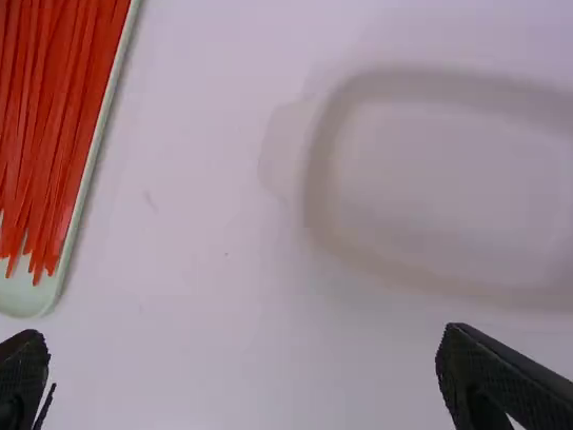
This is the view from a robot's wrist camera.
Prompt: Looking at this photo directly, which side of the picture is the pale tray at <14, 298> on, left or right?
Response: left

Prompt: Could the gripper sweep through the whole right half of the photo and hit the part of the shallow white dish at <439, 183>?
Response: yes

